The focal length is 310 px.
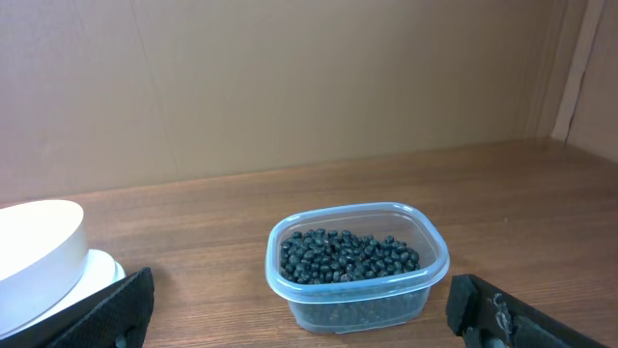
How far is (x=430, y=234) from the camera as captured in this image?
0.291 metres

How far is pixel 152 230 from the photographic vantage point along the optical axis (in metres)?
0.479

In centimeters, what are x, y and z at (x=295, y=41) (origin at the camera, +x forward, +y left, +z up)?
(55.3, 1.8, 23.3)

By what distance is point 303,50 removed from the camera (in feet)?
1.839

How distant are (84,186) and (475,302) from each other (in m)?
0.747

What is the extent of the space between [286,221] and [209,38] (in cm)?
38.2

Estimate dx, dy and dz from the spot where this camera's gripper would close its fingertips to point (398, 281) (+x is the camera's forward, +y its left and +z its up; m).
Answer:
(0.146, -0.072, -0.049)

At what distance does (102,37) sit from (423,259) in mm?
600

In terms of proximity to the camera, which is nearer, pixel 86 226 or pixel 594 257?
pixel 594 257

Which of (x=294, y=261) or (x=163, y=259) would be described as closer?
(x=294, y=261)

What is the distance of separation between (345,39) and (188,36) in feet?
0.895

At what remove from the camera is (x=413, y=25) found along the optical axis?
21.91 inches

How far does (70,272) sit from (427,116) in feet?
2.013

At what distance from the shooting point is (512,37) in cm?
57.7

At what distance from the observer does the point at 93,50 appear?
53.4 centimetres

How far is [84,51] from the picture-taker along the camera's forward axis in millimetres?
534

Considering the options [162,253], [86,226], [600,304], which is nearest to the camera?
[600,304]

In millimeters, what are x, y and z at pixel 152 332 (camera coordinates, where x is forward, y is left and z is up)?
(311, 154, -159)

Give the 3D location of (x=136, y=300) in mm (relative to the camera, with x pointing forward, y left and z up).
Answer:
(84, 46, -34)

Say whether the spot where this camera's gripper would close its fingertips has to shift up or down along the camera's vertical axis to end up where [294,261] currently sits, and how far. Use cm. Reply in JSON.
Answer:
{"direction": "down", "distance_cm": 4.7}

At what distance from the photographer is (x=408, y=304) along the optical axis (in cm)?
26.9

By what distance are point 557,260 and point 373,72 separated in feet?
1.328

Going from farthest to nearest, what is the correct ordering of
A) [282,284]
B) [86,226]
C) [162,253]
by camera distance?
[86,226]
[162,253]
[282,284]

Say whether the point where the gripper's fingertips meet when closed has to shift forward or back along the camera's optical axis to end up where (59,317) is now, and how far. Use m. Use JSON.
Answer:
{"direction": "back", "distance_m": 0.031}

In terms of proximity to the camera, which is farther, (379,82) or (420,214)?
(379,82)

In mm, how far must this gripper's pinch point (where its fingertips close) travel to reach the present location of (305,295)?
160

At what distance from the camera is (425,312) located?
0.297 meters
